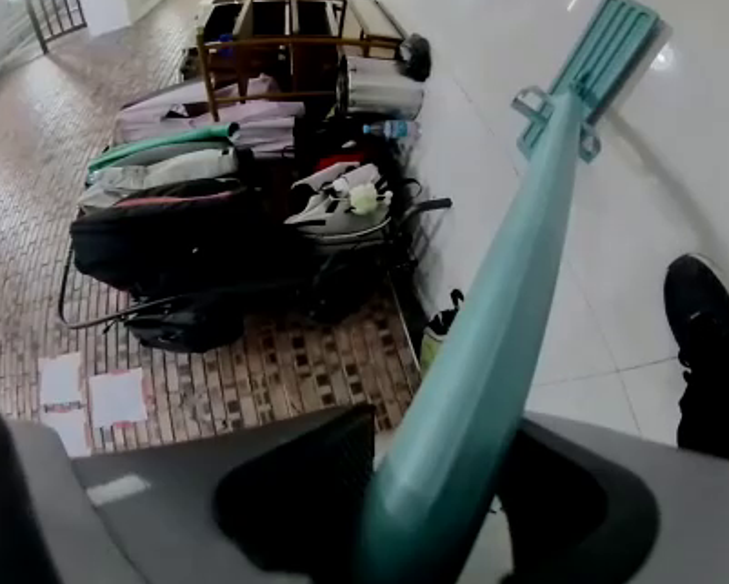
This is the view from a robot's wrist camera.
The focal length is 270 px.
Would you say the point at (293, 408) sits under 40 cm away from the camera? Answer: no
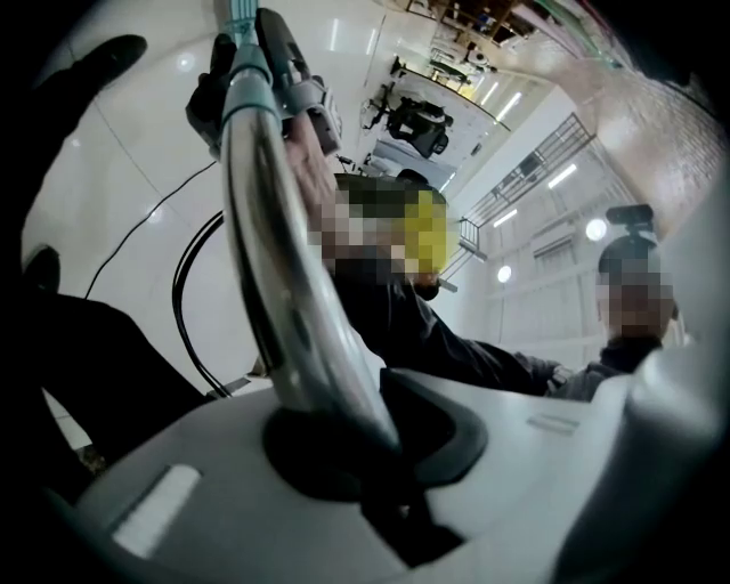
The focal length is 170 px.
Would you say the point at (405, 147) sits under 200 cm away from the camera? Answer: no
